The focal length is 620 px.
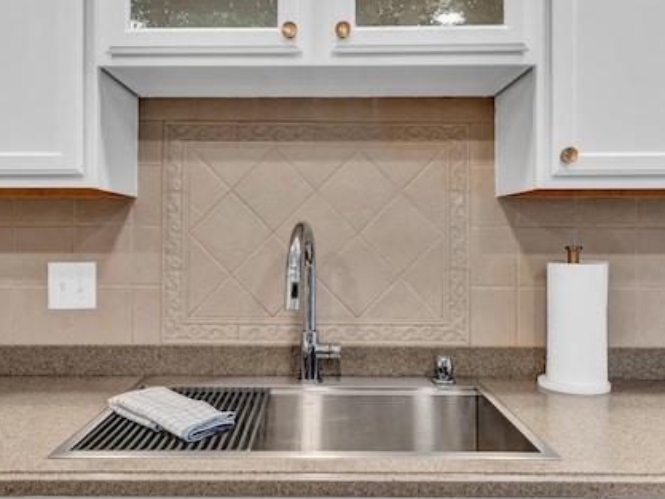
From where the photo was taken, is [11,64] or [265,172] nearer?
[11,64]

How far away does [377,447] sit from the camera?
58.1 inches

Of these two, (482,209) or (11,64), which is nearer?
(11,64)

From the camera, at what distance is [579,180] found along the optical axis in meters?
1.32

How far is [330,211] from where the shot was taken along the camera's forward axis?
1.62 meters

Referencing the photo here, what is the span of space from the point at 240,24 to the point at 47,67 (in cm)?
41

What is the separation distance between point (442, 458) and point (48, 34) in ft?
3.70

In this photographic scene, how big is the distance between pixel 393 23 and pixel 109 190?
736 mm

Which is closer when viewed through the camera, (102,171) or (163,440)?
(163,440)

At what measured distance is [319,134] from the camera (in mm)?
1612

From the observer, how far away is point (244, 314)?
1618mm

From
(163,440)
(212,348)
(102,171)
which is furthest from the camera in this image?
(212,348)

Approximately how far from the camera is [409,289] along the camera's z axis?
1620mm

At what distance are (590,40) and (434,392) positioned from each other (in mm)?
852

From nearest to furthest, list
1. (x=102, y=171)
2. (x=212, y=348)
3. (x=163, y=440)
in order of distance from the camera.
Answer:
(x=163, y=440) → (x=102, y=171) → (x=212, y=348)

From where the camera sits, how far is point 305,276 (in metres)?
1.49

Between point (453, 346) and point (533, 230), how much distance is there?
1.20ft

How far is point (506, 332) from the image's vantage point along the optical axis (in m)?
1.63

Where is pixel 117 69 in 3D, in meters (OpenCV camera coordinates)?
(-0.46, -0.39, 1.32)

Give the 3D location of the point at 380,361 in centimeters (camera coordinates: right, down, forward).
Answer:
(12, 29, 160)

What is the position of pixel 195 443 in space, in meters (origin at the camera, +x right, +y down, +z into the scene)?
(-0.26, 0.36, 1.15)

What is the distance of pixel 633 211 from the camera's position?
162cm

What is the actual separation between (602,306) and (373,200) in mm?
598
